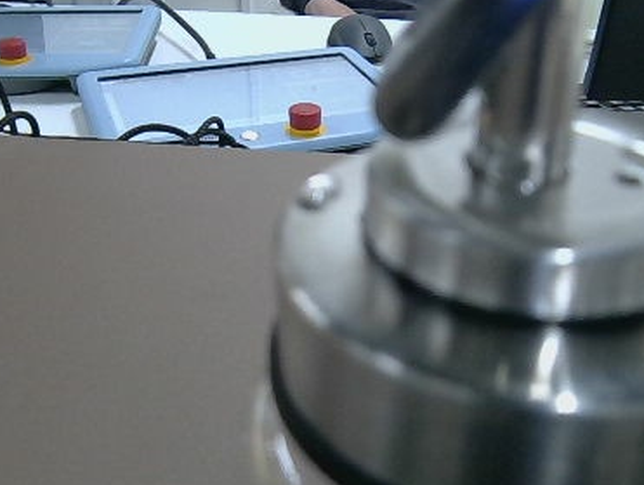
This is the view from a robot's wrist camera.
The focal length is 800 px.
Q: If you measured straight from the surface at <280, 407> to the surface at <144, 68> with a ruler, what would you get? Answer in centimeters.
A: 61.9
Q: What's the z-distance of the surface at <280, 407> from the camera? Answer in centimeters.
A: 29.1
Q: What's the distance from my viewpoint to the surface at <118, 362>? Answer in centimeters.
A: 31.9
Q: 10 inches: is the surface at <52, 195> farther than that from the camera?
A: yes
